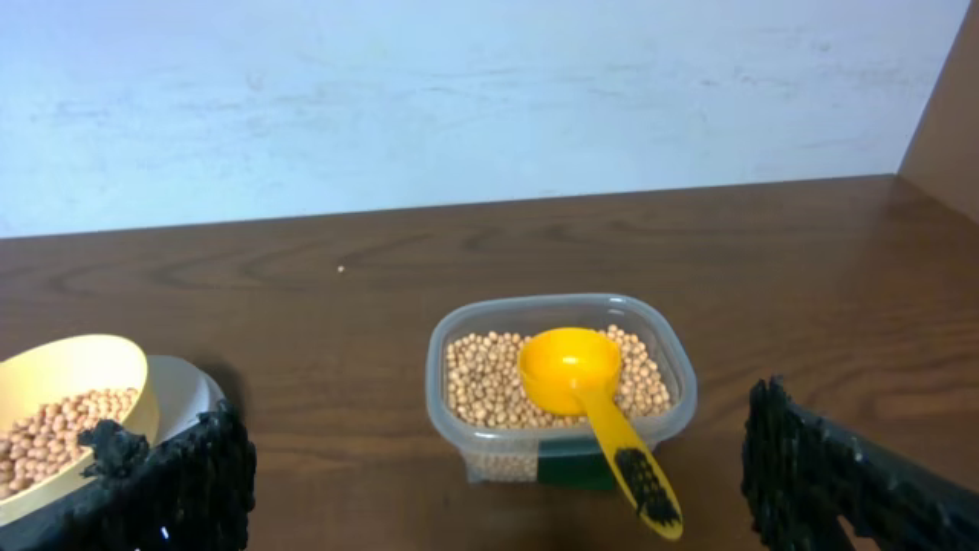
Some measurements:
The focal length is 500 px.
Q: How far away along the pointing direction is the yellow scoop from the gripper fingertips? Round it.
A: About 0.20 metres.
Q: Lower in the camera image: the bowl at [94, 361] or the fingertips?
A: The fingertips.
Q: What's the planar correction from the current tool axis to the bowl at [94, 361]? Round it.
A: Left 0.26 metres; down 0.12 metres.
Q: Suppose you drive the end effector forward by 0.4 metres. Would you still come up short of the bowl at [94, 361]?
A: No.
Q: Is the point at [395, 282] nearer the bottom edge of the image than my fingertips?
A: No.
